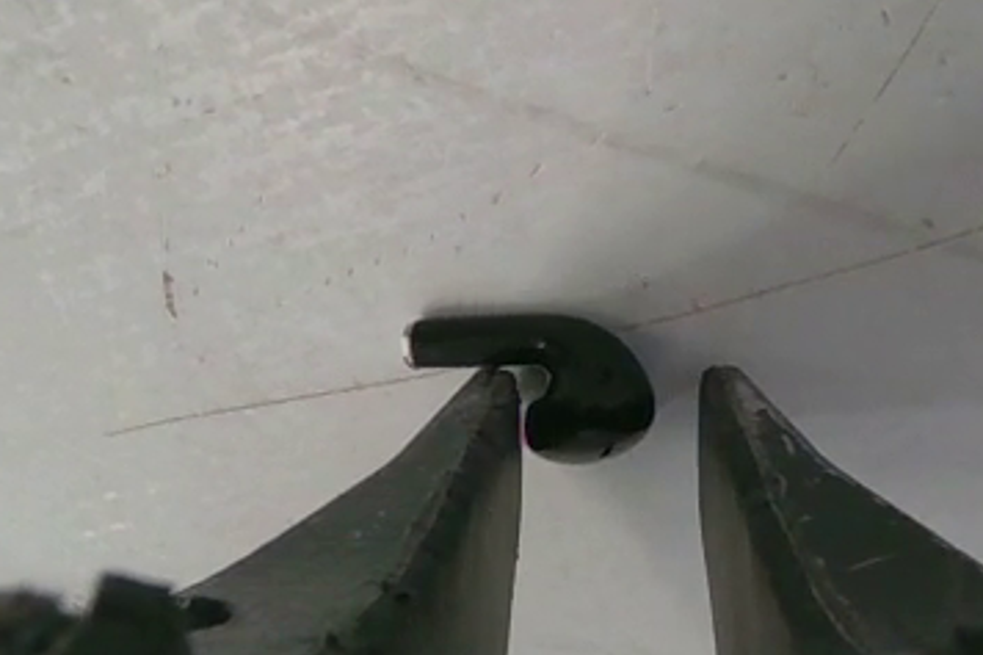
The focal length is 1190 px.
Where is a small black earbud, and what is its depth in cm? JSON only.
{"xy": [575, 380], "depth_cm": 14.7}
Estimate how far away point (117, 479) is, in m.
0.17
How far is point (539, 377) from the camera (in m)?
0.15
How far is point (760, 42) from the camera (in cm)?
12.8
